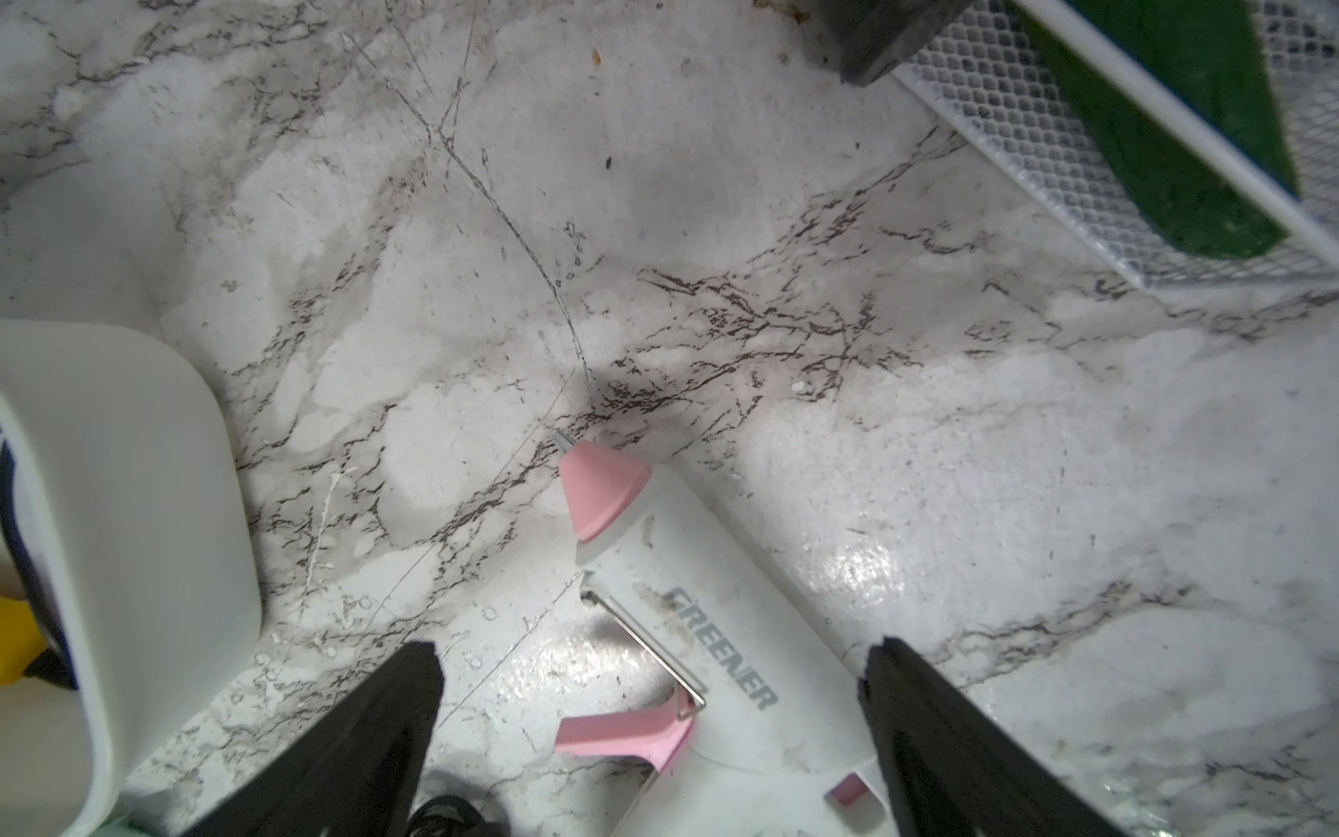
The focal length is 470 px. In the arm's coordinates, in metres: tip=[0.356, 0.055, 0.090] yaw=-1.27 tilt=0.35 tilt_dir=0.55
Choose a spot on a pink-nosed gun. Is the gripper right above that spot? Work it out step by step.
Pink-nosed gun: at (696, 565)
Spot straight below the gripper: (668, 576)
Gap right in the image ≈ 0.008 m
Gap up in the image ≈ 0.002 m
Image right, in the arm's axes = (cos(yaw), sin(yaw)) = (cos(-1.27), sin(-1.27)) = (0.296, -0.955)
Image up, in the arm's axes = (-sin(yaw), cos(yaw)) = (0.955, 0.296)
Move = gap right × image right + gap up × image up = 0.008 × (0.296, -0.955) + 0.002 × (0.955, 0.296) = (0.004, -0.007) m
New position = tip + move = (0.356, 0.055) + (0.004, -0.007) = (0.360, 0.048) m
Length of the move = √(0.004² + (-0.007)²) = 0.008 m
Lined up (within 0.02 m)? 0.008 < 0.02, so yes
